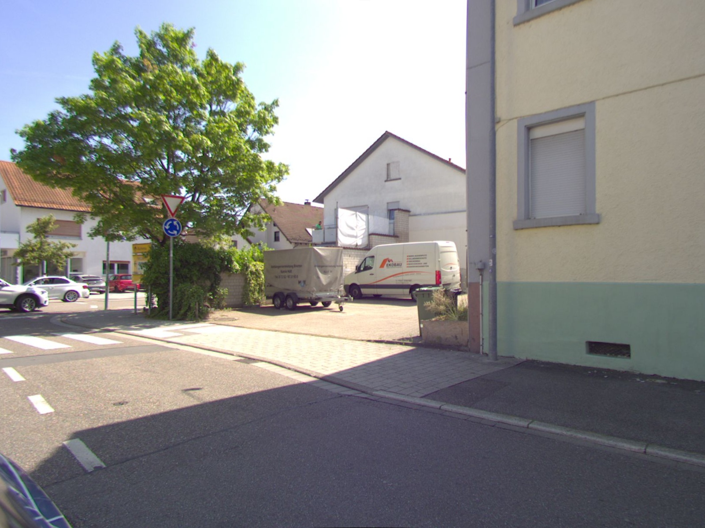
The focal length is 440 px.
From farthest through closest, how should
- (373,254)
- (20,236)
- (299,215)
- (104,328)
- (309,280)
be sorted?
(299,215) → (20,236) → (373,254) → (309,280) → (104,328)

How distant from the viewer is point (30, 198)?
116 feet

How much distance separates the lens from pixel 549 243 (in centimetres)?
685

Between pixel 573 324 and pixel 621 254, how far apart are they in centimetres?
121

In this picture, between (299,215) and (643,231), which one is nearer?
(643,231)

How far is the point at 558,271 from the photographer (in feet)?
22.2

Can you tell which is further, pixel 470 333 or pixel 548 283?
pixel 470 333

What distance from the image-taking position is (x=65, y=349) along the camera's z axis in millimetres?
9209

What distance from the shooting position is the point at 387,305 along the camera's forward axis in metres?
18.9

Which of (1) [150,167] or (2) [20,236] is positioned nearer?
(1) [150,167]

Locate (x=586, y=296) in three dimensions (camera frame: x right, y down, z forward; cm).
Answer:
(349, 47, 644)

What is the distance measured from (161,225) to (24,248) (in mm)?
16050

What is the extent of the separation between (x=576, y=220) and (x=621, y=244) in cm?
70

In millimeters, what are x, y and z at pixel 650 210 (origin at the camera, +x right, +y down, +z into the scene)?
(4120, -713, 5929)

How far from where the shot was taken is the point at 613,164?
20.4 feet

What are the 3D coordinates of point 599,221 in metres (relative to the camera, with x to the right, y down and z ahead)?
(3.63, -0.60, 6.32)

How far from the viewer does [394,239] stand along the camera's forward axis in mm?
26092

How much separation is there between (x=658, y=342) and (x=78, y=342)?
447 inches

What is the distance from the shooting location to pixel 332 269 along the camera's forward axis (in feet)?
55.3

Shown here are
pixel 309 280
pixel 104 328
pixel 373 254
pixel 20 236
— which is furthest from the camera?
pixel 20 236

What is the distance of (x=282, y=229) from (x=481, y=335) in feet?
139

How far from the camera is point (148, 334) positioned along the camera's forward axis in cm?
1170

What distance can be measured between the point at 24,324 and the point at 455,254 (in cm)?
1603
